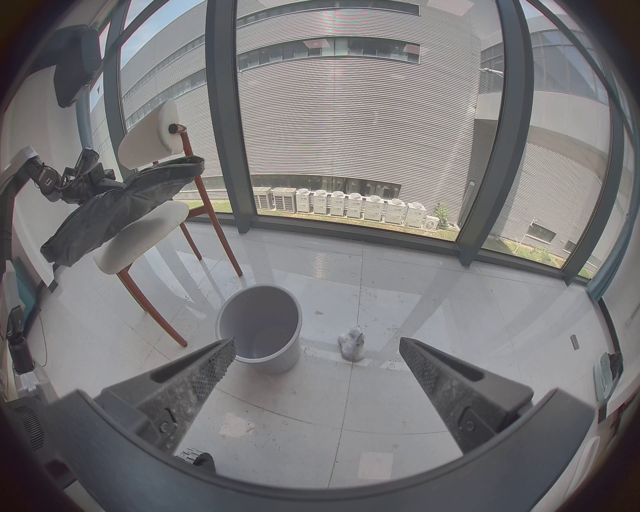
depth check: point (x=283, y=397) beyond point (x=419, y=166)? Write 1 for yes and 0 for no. 0
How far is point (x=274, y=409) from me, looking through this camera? 41.0 centimeters.
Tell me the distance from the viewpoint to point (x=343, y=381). 48.7 centimeters.
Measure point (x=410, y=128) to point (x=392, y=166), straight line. 22.0 centimeters.
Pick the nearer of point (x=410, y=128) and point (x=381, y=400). Point (x=381, y=400).
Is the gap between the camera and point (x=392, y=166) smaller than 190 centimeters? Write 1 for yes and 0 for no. 1
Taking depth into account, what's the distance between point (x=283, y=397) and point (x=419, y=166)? 115.7 centimeters.
